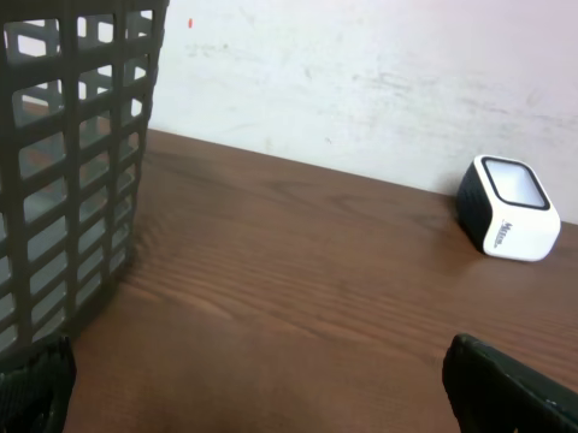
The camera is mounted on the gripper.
Measured from the camera, the farther of pixel [335, 245] and pixel [528, 126] is pixel [528, 126].
Measured from the camera, the farther of pixel [426, 321] and pixel [342, 220] is pixel [342, 220].
Measured from the camera, the farther of pixel [208, 399] and pixel [363, 177] is pixel [363, 177].
Measured in 3D, the distance from pixel [342, 220] to pixel [335, 245] is 5.9 centimeters.
